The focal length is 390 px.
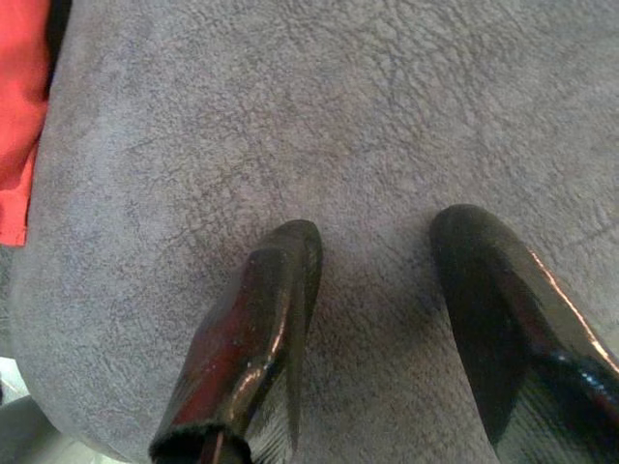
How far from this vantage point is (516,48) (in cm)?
9.8

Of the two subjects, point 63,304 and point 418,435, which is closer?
point 418,435

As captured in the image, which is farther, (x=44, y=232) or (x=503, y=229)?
(x=44, y=232)

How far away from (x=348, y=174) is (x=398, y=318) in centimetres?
4.1

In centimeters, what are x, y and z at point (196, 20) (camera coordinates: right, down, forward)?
(-3.3, -6.2, 11.9)

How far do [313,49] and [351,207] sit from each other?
43mm

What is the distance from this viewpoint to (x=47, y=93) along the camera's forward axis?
0.153 m

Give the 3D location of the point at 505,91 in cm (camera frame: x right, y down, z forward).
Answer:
(5.0, -3.4, 9.9)

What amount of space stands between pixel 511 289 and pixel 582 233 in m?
0.047

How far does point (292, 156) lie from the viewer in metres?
0.111

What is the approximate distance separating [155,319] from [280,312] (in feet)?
0.250

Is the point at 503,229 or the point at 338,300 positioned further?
the point at 338,300

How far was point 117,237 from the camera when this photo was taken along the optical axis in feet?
0.418

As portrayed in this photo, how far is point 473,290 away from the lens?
7.5 cm

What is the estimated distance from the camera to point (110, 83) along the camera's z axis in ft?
0.441

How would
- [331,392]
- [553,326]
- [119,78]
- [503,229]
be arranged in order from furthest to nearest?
[119,78] → [331,392] → [503,229] → [553,326]

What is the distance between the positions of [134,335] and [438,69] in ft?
0.394

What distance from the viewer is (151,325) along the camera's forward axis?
0.406 feet

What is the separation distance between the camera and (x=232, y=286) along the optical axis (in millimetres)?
68

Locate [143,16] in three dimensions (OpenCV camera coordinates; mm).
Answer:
(-53, -68, 128)

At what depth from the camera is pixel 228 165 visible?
11.4 cm

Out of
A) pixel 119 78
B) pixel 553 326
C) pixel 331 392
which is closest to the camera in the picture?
pixel 553 326

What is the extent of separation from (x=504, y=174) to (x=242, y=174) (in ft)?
0.230
